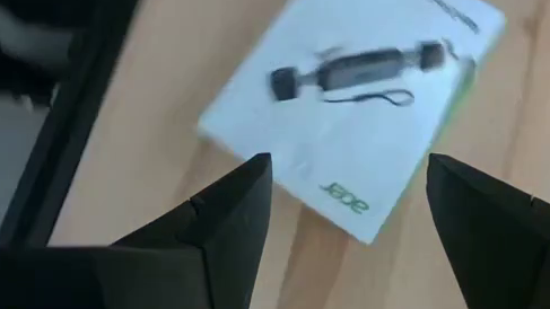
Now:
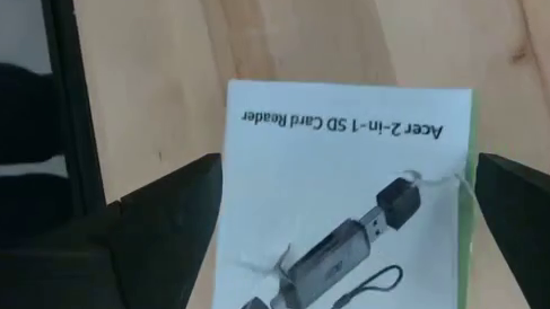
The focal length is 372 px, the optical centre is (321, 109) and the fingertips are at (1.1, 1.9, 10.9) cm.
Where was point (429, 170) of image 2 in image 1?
[460, 49]
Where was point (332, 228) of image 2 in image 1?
[377, 45]
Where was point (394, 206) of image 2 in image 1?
[428, 57]
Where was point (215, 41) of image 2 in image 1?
out of view
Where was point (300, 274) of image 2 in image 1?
[338, 67]
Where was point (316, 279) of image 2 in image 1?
[349, 74]
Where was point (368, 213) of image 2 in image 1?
[409, 52]
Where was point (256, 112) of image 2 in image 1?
out of view
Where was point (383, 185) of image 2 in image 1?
[426, 39]
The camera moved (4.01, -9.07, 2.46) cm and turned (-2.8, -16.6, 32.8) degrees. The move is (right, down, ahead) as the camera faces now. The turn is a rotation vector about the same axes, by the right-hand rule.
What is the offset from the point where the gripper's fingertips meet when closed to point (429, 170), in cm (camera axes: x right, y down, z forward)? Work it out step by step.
Match in image 1: (460, 49)
Lens distortion: small
Corrected for the turn = (460, 49) rotated by (2.8, 16.6, -32.8) degrees = (524, -90)
Disparity in y = -90 - 170 = -260 px
Pixels from centre = -90 - 109 = -199 px
Depth = (focal length * move down - pixels from centre * move ahead) / disparity = (372 * (-9.07) - (-199) * 2.46) / (-260) = (-3374.04 - (-489.54)) / (-260) = -2884.5 / (-260) = 11.1 cm
Right of the camera = (x - centre x) * depth / focal length = (429 - 321) * 11.1 / 372 = 3.2 cm
Down from the camera = (y - centre y) * depth / focal length = (170 - 109) * 11.1 / 372 = 1.8 cm
From the fingertips = (right, down, depth) - fingertips = (3.2, 1.8, 11.1) - (1.1, 1.9, 10.9) = (2.1, -0.1, 0.2) cm
Would closing now pinch that exact spot? maybe
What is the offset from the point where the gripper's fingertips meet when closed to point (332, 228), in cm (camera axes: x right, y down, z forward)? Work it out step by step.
Match in image 1: (377, 45)
Lens distortion: small
Corrected for the turn = (377, 45) rotated by (2.8, 16.6, -32.8) degrees = (436, -32)
Disparity in y = -32 - 228 = -260 px
Pixels from centre = -32 - 109 = -141 px
Depth = (focal length * move down - pixels from centre * move ahead) / disparity = (372 * (-9.07) - (-141) * 2.46) / (-260) = (-3374.04 - (-346.86)) / (-260) = -3027.18 / (-260) = 11.6 cm
Right of the camera = (x - centre x) * depth / focal length = (332 - 321) * 11.6 / 372 = 0.3 cm
Down from the camera = (y - centre y) * depth / focal length = (228 - 109) * 11.6 / 372 = 3.7 cm
From the fingertips = (right, down, depth) - fingertips = (0.3, 3.7, 11.6) - (1.1, 1.9, 10.9) = (-0.8, 1.8, 0.7) cm
Would closing now pinch that exact spot? no
